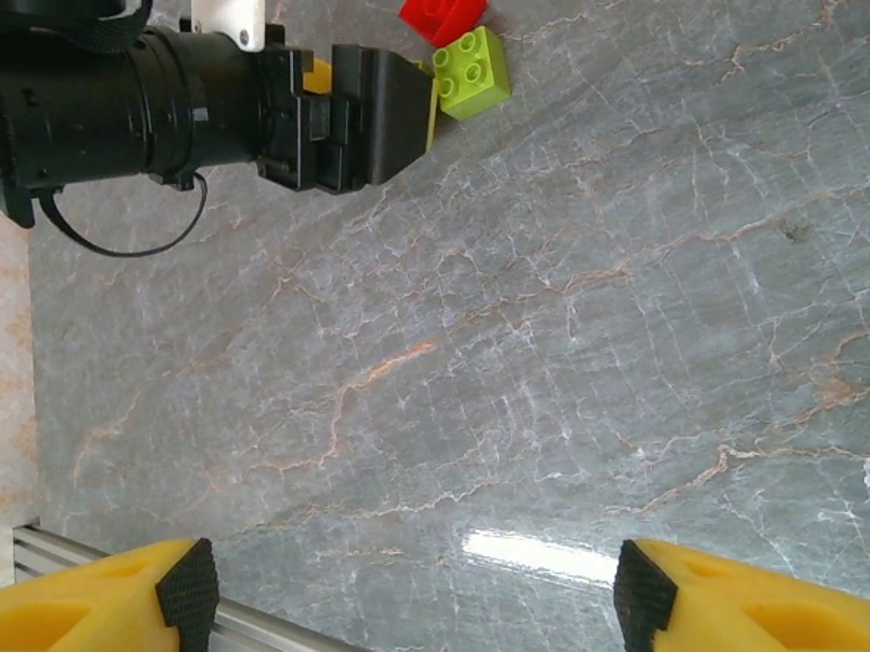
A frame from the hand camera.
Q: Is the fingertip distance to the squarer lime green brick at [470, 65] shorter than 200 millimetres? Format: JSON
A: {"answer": false}
